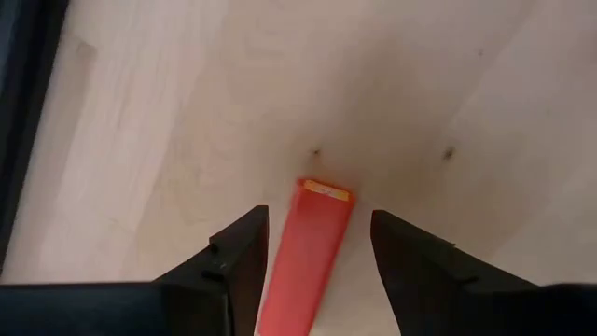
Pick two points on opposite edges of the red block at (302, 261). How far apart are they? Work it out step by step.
Real span ≈ 2.3 cm
Edge pixels: (277, 254), (331, 269)
Span in pixels = √((331 − 277)² + (269 − 254)²) = 56 px
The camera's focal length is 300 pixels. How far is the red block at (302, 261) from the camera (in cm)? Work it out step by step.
Depth = focal length × real span ÷ span in pixels = 300 × 2.3 ÷ 56 = 12.3 cm
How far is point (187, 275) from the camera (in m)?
0.060
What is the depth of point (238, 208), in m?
0.136
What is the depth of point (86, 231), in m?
0.155
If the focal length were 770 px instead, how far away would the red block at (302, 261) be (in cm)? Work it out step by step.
Depth = focal length × real span ÷ span in pixels = 770 × 2.3 ÷ 56 = 31.6 cm
